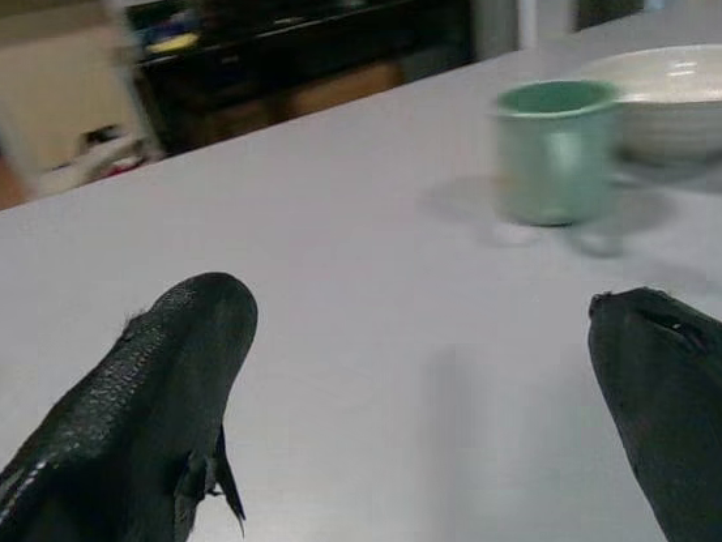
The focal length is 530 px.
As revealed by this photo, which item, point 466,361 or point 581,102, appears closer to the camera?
point 466,361

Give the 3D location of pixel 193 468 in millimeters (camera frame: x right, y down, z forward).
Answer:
(-23, 28, 76)

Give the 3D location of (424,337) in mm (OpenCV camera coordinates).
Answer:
(34, 36, 286)

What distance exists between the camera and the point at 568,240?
33.7 cm

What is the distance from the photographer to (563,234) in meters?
0.346

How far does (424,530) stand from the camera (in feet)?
0.642

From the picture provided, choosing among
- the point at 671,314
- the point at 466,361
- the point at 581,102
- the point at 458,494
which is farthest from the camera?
the point at 581,102

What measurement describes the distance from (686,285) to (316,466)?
21.4cm

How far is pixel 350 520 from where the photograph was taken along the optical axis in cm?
20.4

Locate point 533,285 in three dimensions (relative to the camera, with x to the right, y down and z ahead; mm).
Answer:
(100, 8, 306)

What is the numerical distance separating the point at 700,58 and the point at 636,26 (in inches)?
17.27

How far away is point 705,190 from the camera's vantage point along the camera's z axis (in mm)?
361

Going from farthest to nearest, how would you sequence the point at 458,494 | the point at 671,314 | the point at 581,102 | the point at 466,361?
the point at 581,102
the point at 466,361
the point at 458,494
the point at 671,314

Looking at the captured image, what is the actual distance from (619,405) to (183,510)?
0.070 metres

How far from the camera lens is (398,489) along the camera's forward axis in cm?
21.2

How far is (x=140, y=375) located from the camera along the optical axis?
67 mm

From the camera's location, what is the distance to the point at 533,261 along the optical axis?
32.5 cm

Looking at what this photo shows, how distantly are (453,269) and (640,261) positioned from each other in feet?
0.358

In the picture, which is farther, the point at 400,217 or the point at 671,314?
the point at 400,217

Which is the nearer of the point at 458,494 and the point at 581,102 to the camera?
the point at 458,494

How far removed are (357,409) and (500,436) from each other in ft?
0.220

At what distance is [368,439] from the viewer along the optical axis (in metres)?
0.235

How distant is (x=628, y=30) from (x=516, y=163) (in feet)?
2.046
